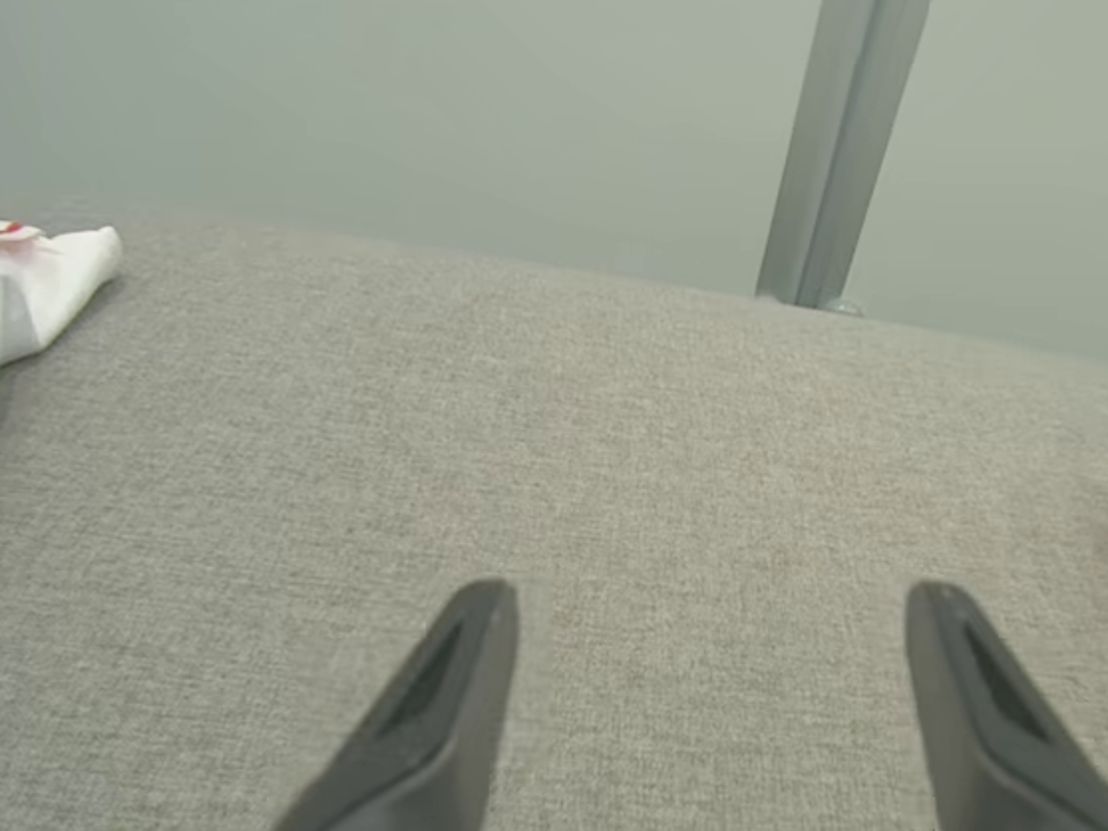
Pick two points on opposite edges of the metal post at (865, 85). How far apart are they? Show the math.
True span ≈ 7.0 cm
Edges: (805, 71), (902, 95)
Apparent span = sqrt((902 - 805)^2 + (95 - 71)^2) = 100 px
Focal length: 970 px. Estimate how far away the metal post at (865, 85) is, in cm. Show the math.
Distance from the camera = focal length * true span / apparent span = 970 * 7.0 / 100 = 67.9 cm
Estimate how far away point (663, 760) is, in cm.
20.8
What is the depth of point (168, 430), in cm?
26.4
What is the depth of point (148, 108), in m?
0.657
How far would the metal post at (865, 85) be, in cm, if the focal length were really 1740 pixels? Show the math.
Distance from the camera = focal length * true span / apparent span = 1740 * 7.0 / 100 = 121.8 cm
